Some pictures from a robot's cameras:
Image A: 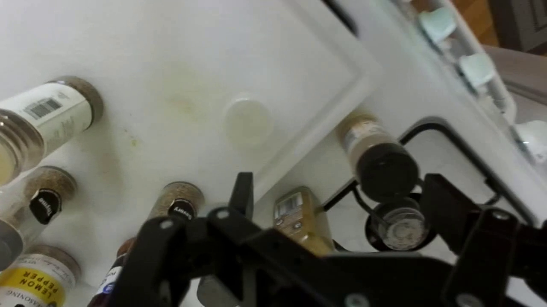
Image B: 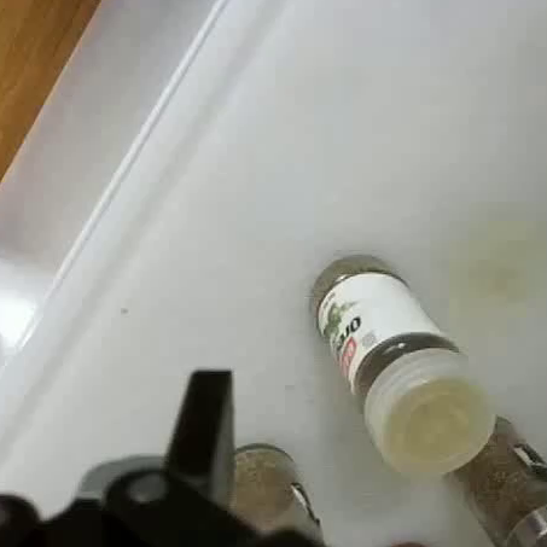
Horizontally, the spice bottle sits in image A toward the left.
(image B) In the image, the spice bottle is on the right.
